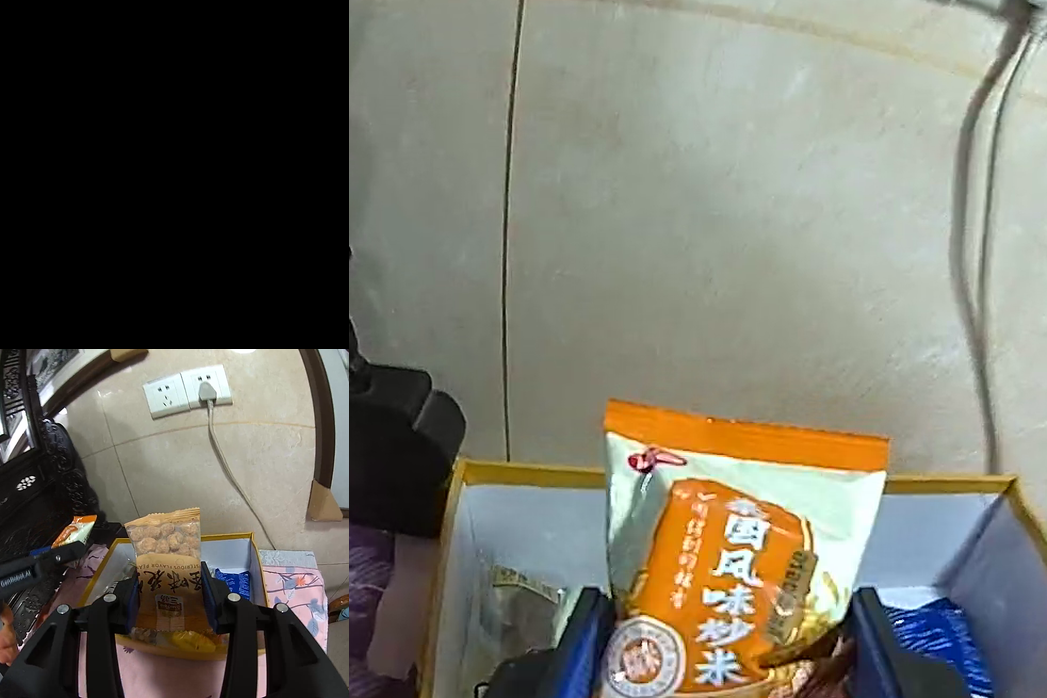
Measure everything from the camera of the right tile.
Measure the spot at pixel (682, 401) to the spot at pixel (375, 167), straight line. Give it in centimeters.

24.9

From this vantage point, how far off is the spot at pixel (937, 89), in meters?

0.314

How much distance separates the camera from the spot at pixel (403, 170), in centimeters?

34.8

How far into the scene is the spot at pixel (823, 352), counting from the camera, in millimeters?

411

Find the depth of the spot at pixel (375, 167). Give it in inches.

13.6

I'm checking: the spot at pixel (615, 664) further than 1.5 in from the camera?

Yes.

